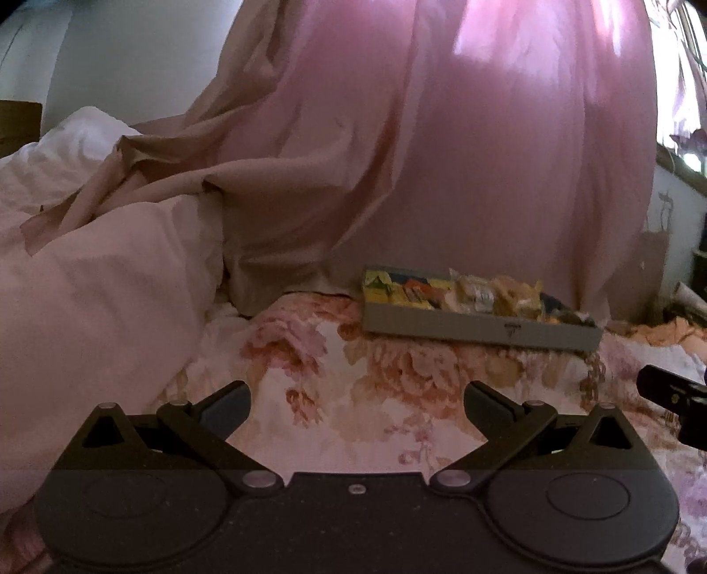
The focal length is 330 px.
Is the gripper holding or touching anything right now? No, its jaws are open and there is nothing between them.
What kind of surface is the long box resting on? A bed with a floral sheet
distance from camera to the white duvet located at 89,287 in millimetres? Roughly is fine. 185
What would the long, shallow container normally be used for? Holding small items together
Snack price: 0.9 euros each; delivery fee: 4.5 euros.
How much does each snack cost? Each snack costs 0.9 euros.
